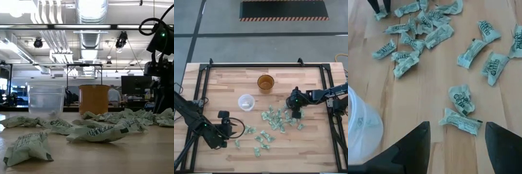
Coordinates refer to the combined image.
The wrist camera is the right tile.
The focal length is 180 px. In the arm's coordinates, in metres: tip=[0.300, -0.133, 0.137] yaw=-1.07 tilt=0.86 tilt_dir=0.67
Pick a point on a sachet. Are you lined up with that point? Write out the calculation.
Sachet: pixel (461, 121)
Spot straight below the gripper: (471, 161)
Offset right in the picture ≈ -0.010 m
Offset up in the picture ≈ 0.051 m
Picture right, in the arm's axes = (cos(yaw), sin(yaw)) = (cos(-1.07), sin(-1.07)) = (0.480, -0.877)
Picture up, in the arm's axes = (-sin(yaw), cos(yaw)) = (0.877, 0.480)
Move = offset right × picture right + offset up × picture up = -0.010 × (0.480, -0.877) + 0.051 × (0.877, 0.480) = (0.040, 0.033) m
Target = tip + move = (0.300, -0.133) + (0.040, 0.033) = (0.340, -0.100) m
Length of the move = √(0.040² + 0.033²) = 0.052 m
Lined up (within 0.02 m)? 0.052 ≥ 0.02, so no
